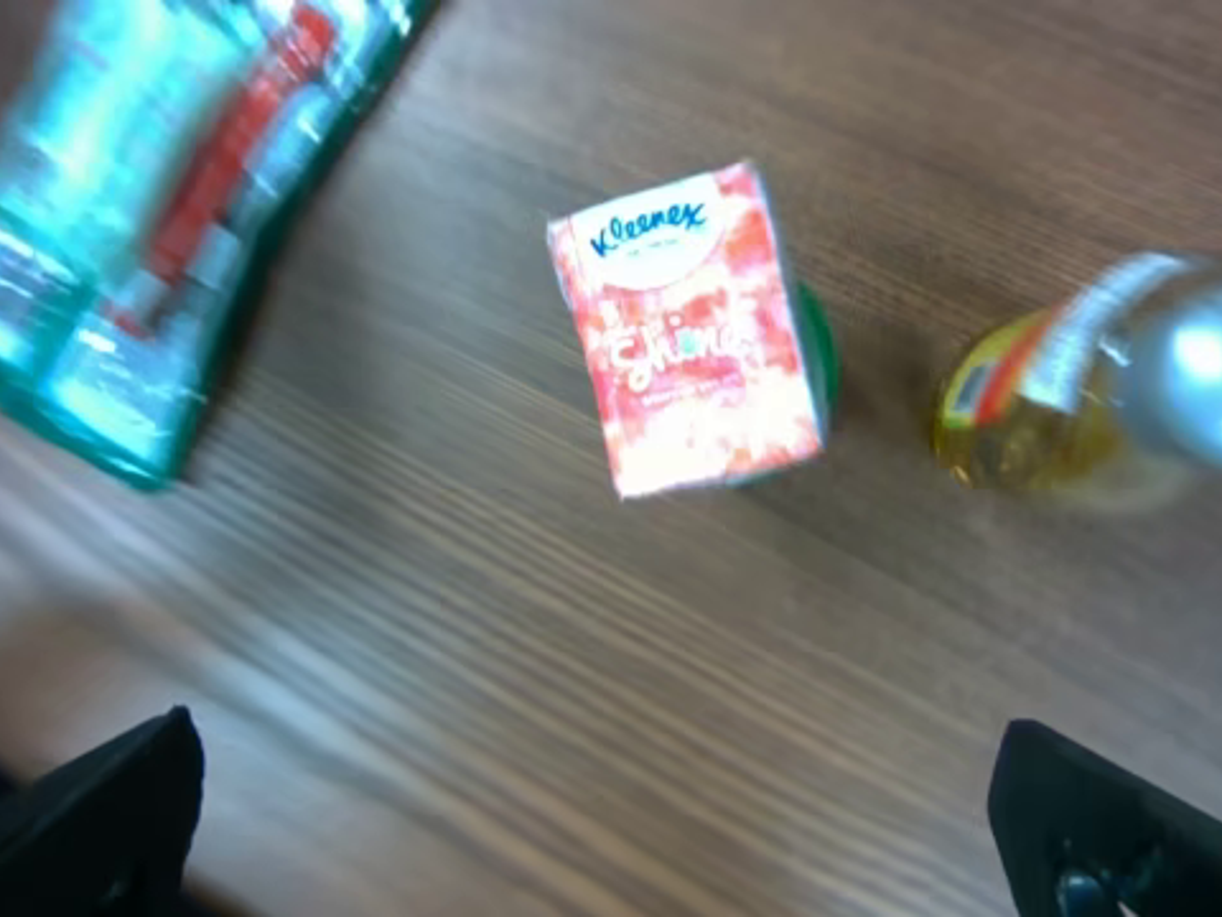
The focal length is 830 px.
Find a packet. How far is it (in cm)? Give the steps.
Location: (701, 329)
Opposite edges: (661, 190), (742, 482)
Span in the image = √((742 - 661)² + (482 - 190)²) = 303 px
Physical span ≈ 7.4 cm
Depth = focal length · physical span / span in the image = 830 · 7.4 / 303 = 20.3 cm
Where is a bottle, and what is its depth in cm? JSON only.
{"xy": [1200, 368], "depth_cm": 13.1}
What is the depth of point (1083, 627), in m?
0.29
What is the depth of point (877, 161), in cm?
29.6
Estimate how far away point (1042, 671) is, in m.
0.29
